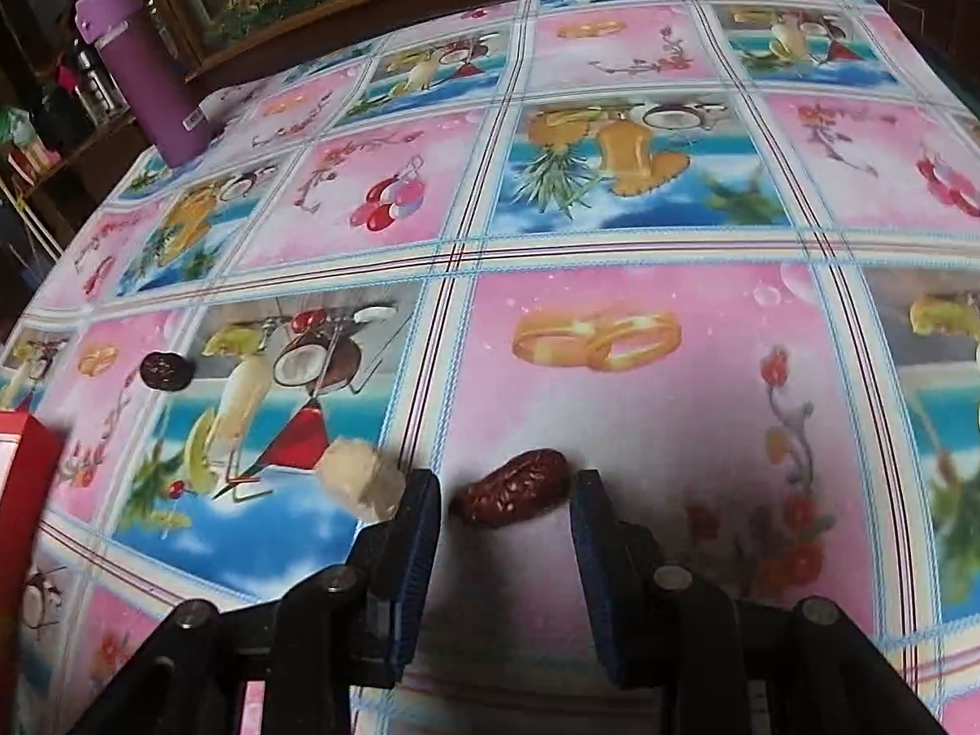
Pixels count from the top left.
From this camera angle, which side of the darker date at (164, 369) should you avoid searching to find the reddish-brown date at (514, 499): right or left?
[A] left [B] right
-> [A] left
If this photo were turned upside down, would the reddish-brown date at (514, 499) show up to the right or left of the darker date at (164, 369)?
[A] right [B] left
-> [B] left
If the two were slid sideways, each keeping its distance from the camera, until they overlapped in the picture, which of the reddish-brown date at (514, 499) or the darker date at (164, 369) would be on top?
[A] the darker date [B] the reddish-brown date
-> [B] the reddish-brown date
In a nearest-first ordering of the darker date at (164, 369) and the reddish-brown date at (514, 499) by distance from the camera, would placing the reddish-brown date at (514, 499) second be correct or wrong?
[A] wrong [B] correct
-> [A] wrong
